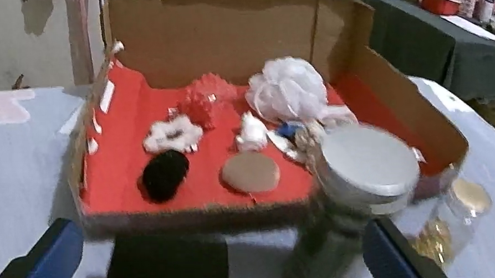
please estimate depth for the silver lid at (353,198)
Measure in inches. 5.9 in.
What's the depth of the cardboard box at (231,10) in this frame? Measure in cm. 43.0 cm.
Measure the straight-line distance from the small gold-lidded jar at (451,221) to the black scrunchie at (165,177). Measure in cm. 23.5 cm.
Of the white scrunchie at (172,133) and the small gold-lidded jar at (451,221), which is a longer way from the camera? The white scrunchie.
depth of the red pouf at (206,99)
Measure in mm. 362 mm.
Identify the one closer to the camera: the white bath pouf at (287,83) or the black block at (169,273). The black block.
